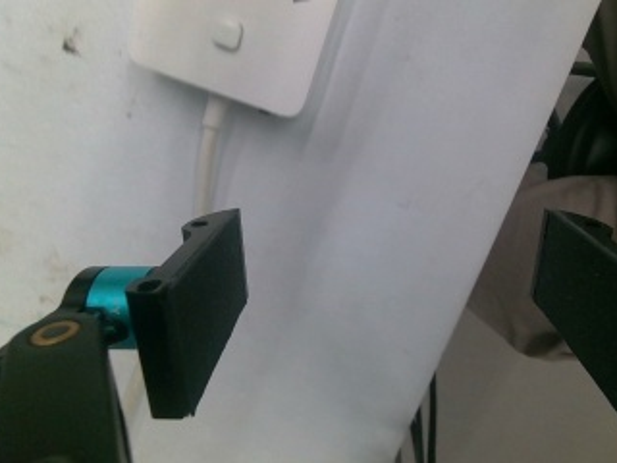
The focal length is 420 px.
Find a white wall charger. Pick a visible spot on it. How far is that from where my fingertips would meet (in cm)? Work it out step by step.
Where the fingertips would meet: pixel (388, 259), depth ~ 11.4 cm
White wall charger: pixel (238, 47), depth ~ 19.3 cm
Forward = object depth - fingertip depth = 19.3 - 11.4 = 7.9 cm
Right of the fingertips ~ -6.3 cm
Down from the fingertips ~ -9.3 cm
Straight-line distance = sqrt(forward**2 + right**2 + down**2) = sqrt(7.9**2 + (-6.3)**2 + (-9.3)**2) = 13.7 cm
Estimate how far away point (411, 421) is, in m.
0.284
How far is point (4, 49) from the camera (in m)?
0.214
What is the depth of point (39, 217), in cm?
23.5
